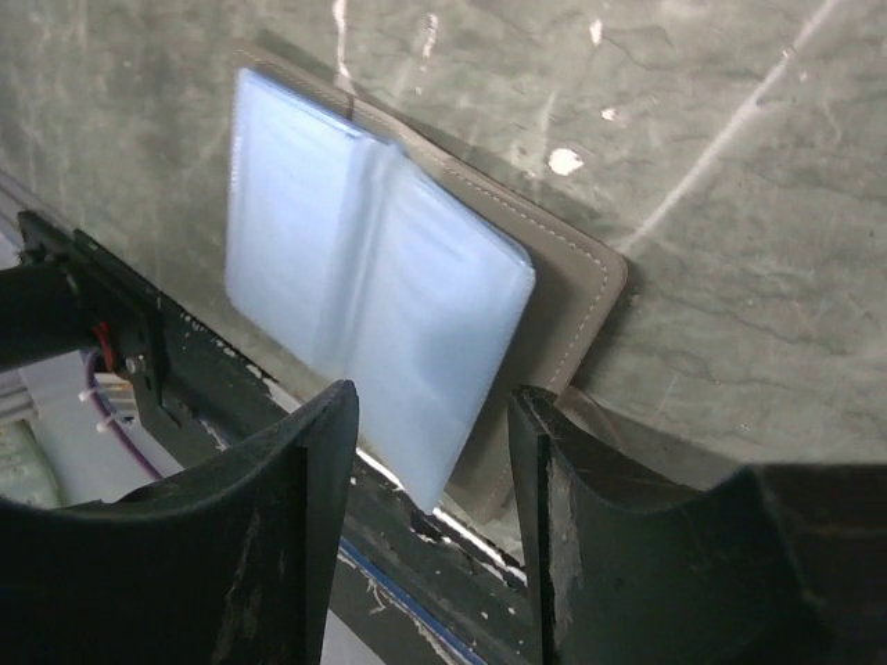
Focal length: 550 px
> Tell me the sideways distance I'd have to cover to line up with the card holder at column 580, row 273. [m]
I'd say 0.034m right.
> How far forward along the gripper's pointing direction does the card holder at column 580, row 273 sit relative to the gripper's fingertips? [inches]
Approx. 0.6in.
